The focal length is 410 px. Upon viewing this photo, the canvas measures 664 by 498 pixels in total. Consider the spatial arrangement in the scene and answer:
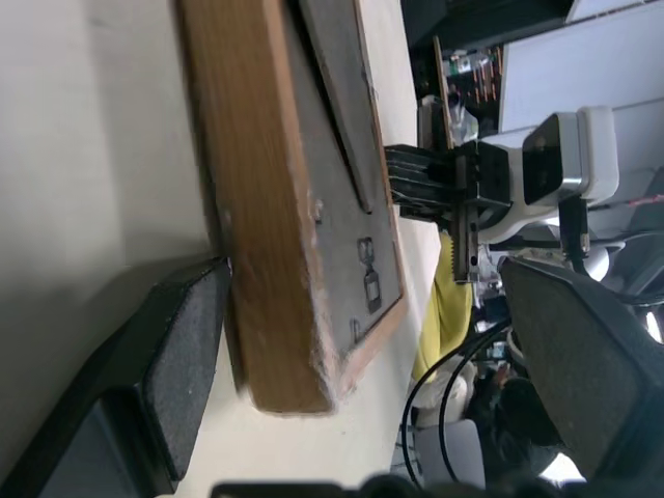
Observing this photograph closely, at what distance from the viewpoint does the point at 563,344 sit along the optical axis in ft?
0.25

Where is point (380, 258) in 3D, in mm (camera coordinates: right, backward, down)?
(21, -180, 4)

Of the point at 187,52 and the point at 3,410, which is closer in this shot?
the point at 3,410

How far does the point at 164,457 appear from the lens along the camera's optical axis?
0.07 m

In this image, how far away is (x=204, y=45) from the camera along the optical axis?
99mm

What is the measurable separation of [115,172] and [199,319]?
0.116 feet

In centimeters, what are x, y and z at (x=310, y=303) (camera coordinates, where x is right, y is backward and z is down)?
(-0.5, -9.5, 1.2)

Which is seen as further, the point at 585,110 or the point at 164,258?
the point at 585,110

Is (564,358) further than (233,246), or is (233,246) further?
(233,246)

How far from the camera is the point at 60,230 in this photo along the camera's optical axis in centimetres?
7.2

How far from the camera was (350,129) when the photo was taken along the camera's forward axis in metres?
0.14

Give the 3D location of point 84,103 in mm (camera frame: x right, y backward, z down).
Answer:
(-48, -79, -29)

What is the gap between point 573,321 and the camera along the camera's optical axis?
2.92 inches

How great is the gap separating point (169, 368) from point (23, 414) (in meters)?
0.03

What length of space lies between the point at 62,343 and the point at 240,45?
7.4 cm

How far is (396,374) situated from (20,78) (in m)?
0.28

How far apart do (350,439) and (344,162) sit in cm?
12.3

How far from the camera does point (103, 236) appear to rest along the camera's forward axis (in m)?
0.08

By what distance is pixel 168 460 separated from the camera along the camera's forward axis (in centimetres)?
6.5

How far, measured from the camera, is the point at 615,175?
18.9cm

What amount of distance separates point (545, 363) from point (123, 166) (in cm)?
9.6

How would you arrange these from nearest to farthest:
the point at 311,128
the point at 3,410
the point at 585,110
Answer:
the point at 3,410 < the point at 311,128 < the point at 585,110

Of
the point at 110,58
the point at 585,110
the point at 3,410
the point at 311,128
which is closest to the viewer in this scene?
the point at 3,410
